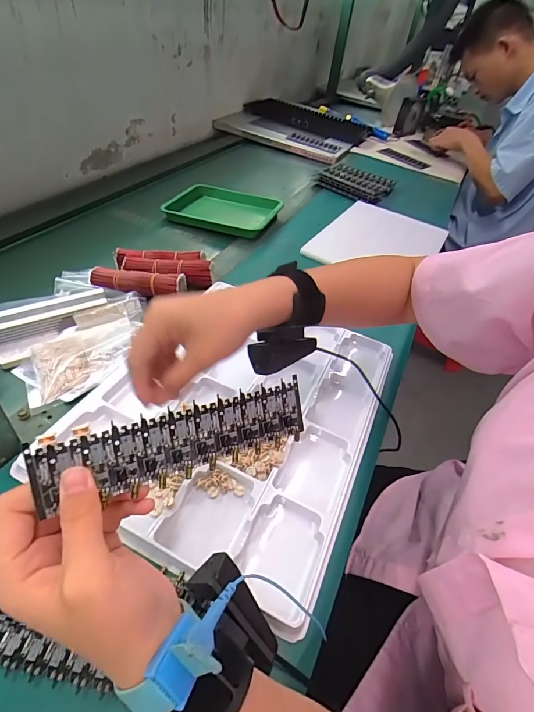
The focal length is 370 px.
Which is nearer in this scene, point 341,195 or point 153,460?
point 153,460

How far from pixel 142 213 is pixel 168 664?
750mm

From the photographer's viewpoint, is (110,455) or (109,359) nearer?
(110,455)

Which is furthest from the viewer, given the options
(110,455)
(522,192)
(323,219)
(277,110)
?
(277,110)

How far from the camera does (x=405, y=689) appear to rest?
36.7cm

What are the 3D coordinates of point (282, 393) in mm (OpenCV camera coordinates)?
(11, 26, 256)

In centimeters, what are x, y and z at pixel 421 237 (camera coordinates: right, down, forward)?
(32.9, -25.2, 79.3)

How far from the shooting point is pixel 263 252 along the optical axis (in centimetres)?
66.0

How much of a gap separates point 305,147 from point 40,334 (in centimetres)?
98.1

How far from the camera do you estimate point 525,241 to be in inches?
11.23

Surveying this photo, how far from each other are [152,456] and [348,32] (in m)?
1.915

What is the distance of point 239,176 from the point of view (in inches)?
42.60

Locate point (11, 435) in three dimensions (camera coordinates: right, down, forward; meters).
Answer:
(-0.232, 0.073, 0.339)

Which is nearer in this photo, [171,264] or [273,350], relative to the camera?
[273,350]

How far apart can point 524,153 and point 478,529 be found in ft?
3.706

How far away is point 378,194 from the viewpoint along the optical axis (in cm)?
89.4

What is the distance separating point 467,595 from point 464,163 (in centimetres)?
133.6

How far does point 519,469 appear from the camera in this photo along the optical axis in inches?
8.84

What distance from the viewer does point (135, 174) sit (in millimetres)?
902

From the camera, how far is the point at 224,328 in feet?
0.908

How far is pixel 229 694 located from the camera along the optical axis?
0.191 metres

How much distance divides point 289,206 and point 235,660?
85.1cm

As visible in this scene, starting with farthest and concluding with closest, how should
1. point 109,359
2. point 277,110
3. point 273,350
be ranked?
point 277,110 > point 109,359 > point 273,350
